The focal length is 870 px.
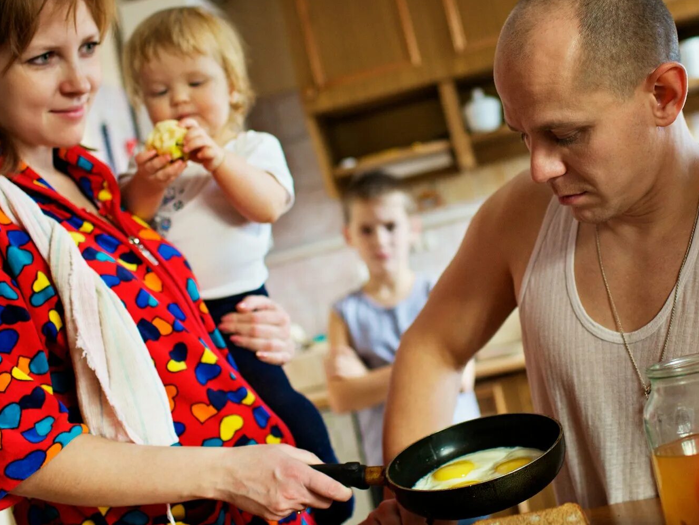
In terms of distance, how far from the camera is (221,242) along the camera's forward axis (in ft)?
5.73

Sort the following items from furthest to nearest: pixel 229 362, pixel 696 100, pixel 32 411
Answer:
1. pixel 696 100
2. pixel 229 362
3. pixel 32 411

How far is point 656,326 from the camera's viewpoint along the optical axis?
1.18 meters

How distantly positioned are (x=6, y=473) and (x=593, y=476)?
31.8 inches

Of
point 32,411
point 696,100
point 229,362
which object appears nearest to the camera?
point 32,411

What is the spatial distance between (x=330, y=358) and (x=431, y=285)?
46 centimetres

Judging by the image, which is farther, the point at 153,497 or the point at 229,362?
the point at 229,362

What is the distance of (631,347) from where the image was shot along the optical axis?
120cm

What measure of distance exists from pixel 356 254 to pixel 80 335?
301 cm

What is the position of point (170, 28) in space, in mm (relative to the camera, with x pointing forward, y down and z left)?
(1894, -500, 382)

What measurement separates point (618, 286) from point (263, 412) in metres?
0.59

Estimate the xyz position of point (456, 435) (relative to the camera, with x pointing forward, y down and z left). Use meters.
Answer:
(1.13, 0.23, -0.14)

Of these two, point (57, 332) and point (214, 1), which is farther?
point (214, 1)

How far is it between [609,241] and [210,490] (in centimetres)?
68

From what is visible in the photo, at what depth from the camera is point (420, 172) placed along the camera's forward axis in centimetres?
408

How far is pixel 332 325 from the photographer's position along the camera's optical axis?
3009 mm

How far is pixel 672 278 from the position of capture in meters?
1.19

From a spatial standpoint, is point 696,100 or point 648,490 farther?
point 696,100

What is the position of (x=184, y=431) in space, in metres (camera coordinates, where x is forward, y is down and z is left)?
(1.30, 0.25, 0.24)

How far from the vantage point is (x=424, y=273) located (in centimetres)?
390

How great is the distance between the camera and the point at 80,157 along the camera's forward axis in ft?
4.99

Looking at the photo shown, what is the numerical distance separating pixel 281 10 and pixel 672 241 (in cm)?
334

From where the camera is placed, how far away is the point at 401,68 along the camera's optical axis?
383 cm
